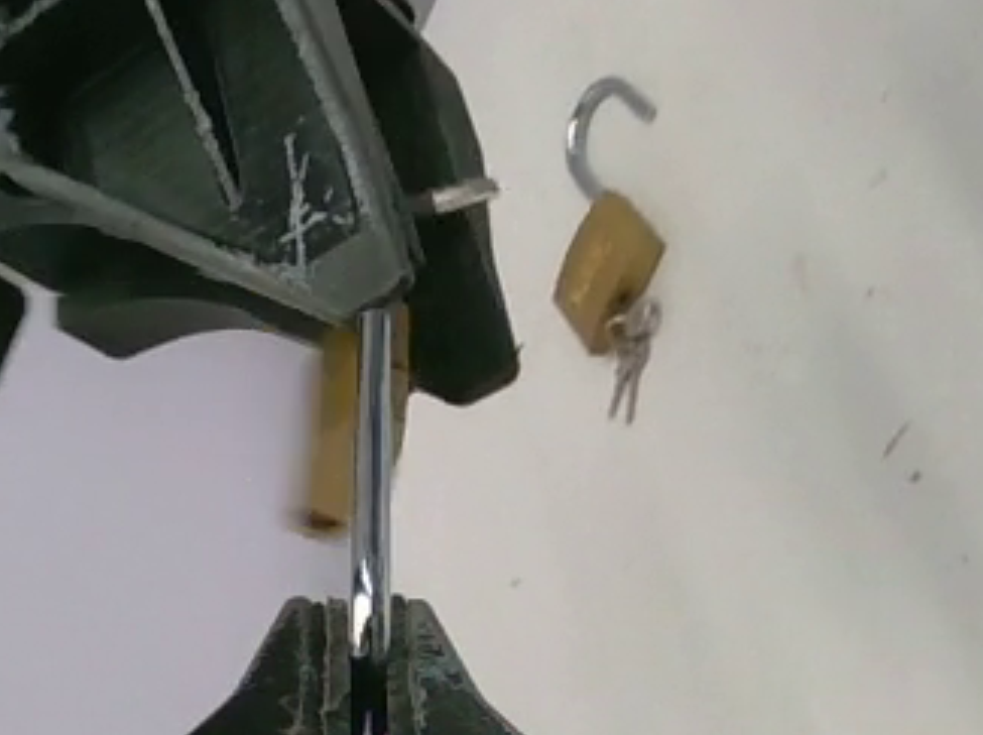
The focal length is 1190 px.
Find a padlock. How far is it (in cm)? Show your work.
Position in the image: (618, 252)
Edges: (575, 334), (637, 209)
Size in pixels = √((637 - 575)² + (334 - 209)²) = 140 px
True size ≈ 6.8 cm
Distance = focal length · true size / size in pixels = 1190 · 6.8 / 140 = 57.8 cm
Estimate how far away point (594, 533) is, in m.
0.61
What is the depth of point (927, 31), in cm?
41.8
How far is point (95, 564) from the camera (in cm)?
85.6
